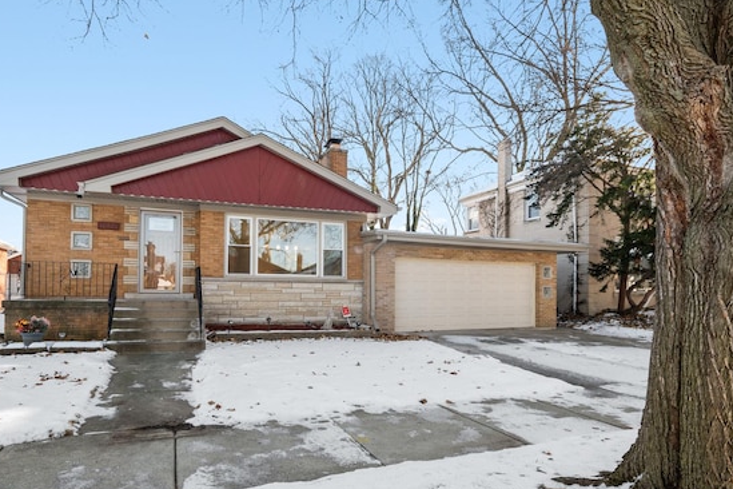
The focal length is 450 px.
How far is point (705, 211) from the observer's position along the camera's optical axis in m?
2.74

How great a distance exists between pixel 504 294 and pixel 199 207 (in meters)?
9.29

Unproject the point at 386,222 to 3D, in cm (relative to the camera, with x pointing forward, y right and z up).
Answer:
(2361, 101, 113)

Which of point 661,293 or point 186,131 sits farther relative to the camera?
point 186,131

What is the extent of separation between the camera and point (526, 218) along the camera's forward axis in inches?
818

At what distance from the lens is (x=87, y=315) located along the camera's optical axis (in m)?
8.75

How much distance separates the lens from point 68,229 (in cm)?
995

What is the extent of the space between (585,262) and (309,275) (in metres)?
11.3

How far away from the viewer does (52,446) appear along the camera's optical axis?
12.6 ft

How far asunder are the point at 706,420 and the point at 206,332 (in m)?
9.30

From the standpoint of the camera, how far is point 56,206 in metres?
9.89

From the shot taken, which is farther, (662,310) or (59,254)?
(59,254)

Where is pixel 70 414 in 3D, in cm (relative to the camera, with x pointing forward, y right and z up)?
(462, -318, -183)

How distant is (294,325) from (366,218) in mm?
3564

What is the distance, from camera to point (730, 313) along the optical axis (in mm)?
2589

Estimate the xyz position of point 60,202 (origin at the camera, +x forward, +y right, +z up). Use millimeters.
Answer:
(9917, -6960, 955)

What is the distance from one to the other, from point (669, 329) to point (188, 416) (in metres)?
4.48

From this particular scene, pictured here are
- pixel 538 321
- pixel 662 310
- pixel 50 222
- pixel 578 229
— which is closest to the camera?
pixel 662 310

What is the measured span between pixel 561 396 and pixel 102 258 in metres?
9.78

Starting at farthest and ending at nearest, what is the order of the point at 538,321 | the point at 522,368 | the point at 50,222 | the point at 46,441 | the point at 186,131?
the point at 538,321
the point at 186,131
the point at 50,222
the point at 522,368
the point at 46,441

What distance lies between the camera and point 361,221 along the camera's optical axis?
12611mm

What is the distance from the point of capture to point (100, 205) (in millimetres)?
10237

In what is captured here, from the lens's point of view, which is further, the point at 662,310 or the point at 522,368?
the point at 522,368
